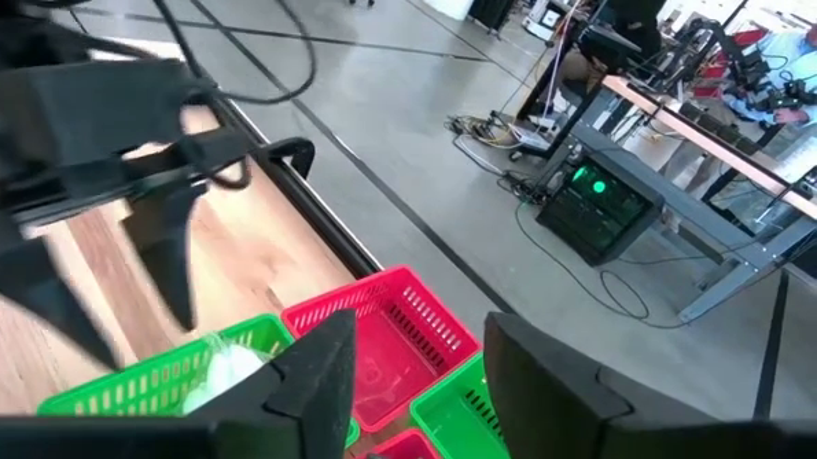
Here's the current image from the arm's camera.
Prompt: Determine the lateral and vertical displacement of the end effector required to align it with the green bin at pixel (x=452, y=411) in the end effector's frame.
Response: right by 5.6 cm / down by 22.4 cm

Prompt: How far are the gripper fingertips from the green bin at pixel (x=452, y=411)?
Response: 32.8 cm

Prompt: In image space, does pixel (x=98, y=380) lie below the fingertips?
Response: yes

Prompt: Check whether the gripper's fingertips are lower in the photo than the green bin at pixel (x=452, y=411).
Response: no

